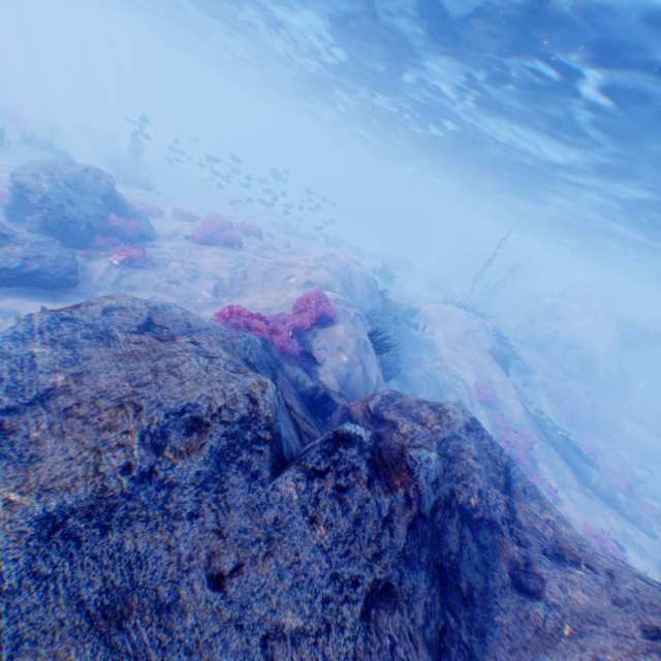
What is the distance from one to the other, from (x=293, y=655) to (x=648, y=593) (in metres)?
4.62

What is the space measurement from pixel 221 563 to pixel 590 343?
34.8 meters

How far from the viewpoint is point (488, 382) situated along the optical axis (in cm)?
1783

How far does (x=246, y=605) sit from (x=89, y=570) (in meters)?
1.27

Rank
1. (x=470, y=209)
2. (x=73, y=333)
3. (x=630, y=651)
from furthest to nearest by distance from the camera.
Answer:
(x=470, y=209) → (x=73, y=333) → (x=630, y=651)

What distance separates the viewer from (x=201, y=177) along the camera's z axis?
41.4m

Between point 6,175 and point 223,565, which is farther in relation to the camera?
point 6,175

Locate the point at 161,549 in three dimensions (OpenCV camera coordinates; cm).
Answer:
(-144, 188, 282)

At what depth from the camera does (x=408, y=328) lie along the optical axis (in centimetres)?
1978

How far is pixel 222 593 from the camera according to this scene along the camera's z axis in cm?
276

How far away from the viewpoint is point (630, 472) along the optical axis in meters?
18.0

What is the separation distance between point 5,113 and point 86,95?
51895mm

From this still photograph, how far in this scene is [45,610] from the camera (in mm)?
2262

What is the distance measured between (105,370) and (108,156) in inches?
1452

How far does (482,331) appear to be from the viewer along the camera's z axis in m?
21.4

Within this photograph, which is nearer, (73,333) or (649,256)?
(73,333)

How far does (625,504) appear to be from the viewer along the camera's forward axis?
14398mm

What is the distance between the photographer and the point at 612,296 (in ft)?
114

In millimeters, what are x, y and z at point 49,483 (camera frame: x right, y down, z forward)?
(-2465, 1343, 2895)

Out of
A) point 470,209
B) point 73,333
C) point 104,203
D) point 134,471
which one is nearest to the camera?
point 134,471

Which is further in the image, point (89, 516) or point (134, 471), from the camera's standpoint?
point (134, 471)

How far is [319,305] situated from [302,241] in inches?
953

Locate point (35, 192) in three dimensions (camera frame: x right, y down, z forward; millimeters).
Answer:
(-10128, -4736, 11352)
